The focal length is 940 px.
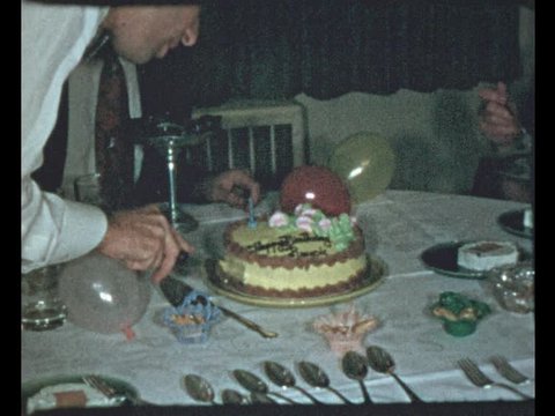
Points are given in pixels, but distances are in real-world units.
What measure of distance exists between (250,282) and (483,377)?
64 centimetres

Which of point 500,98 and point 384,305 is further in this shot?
point 500,98

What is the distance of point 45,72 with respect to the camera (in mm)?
1827

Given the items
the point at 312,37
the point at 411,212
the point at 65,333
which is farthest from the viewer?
the point at 312,37

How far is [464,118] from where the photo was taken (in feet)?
16.8

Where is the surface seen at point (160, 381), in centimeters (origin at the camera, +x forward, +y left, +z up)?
(167, 21, -31)

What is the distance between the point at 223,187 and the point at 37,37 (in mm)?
1158

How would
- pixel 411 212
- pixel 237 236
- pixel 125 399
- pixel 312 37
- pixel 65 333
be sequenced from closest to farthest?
pixel 125 399, pixel 65 333, pixel 237 236, pixel 411 212, pixel 312 37

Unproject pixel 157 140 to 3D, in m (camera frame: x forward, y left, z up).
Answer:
(2.53, 0.32, 0.18)

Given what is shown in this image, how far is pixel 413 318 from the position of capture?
75.5 inches

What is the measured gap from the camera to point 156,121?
2569 mm

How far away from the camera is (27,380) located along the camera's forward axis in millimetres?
1661

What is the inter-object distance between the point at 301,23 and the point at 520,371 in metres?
3.08

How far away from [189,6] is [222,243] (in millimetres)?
626

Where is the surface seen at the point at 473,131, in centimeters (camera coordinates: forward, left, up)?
(517, -107, 42)

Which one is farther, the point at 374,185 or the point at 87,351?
the point at 374,185

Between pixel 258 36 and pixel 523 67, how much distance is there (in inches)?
54.9

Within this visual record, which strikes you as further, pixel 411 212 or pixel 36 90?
pixel 411 212

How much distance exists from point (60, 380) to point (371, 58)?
326cm

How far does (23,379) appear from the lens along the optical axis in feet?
5.46

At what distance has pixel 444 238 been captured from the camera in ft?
7.99

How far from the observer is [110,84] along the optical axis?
10.5 feet

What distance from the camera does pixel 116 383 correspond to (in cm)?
164
